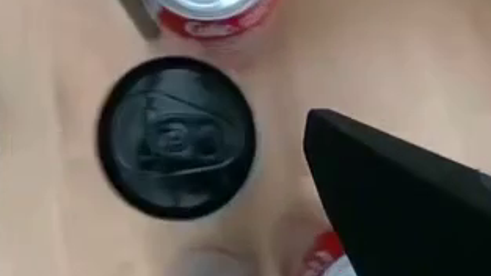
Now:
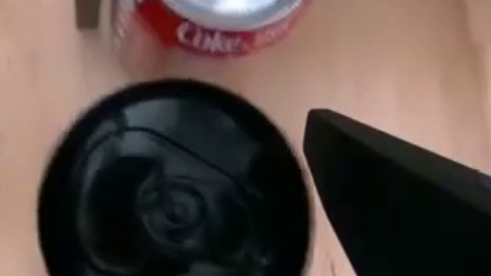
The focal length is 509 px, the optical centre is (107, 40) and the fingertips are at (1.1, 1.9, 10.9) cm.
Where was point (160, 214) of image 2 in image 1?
[163, 137]
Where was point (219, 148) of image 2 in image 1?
[194, 94]
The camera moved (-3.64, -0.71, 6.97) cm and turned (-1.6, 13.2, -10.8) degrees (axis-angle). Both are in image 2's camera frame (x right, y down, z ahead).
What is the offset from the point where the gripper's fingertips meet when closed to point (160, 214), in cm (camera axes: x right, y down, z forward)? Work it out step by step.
Match in image 1: (163, 137)
Lens distortion: small
With the camera's turn undone = (163, 137) rotated by (1.6, -13.2, 10.8) degrees = (28, 121)
Parallax in x = 28 − 160 = -132 px
Pixels from centre = 28 − 107 = -79 px
Depth = (focal length × move right − pixels from centre × move ahead) ÷ parallax = (509 × (-3.64) − (-79) × 6.97) ÷ (-132) = (-1852.76 − (-550.63)) ÷ (-132) = -1302.13 ÷ (-132) = 9.9 cm
Right of the camera = (x − centre x) × depth ÷ focal length = (160 − 107) × 9.9 ÷ 509 = 1.0 cm
Down from the camera = (y − centre y) × depth ÷ focal length = (214 − 40) × 9.9 ÷ 509 = 3.4 cm
Offset = (right, down, depth) − fingertips = (1.0, 3.4, 9.9) − (1.1, 1.9, 10.9) = (-0.1, 1.5, -1.0) cm
Between the fingers? maybe
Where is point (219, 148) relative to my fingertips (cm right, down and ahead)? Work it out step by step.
Match in image 1: (194, 94)
Lens distortion: small
With the camera's turn undone = (194, 94) rotated by (1.6, -13.2, 10.8) degrees = (66, 83)
Parallax in x = 66 − 219 = -153 px
Pixels from centre = 66 − 107 = -41 px
Depth = (focal length × move right − pixels from centre × move ahead) ÷ parallax = (509 × (-3.64) − (-41) × 6.97) ÷ (-153) = (-1852.76 − (-285.77)) ÷ (-153) = -1566.99 ÷ (-153) = 10.2 cm
Right of the camera = (x − centre x) × depth ÷ focal length = (219 − 107) × 10.2 ÷ 509 = 2.2 cm
Down from the camera = (y − centre y) × depth ÷ focal length = (148 − 40) × 10.2 ÷ 509 = 2.2 cm
Offset = (right, down, depth) − fingertips = (2.2, 2.2, 10.2) − (1.1, 1.9, 10.9) = (1.1, 0.3, -0.7) cm
Between the fingers? yes
